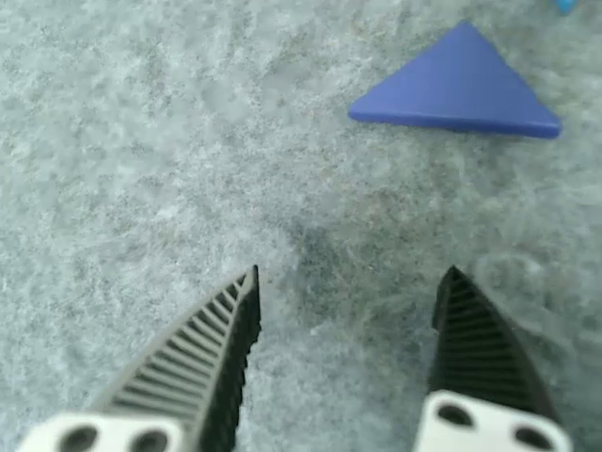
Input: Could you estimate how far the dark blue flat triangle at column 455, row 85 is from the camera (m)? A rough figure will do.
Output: 0.13 meters
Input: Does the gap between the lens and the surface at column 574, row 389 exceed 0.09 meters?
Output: Yes
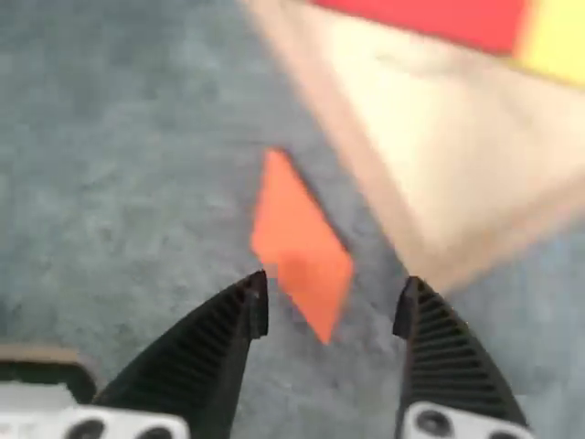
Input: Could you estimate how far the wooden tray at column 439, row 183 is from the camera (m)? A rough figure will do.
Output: 0.15 meters
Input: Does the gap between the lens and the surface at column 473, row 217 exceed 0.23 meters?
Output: No
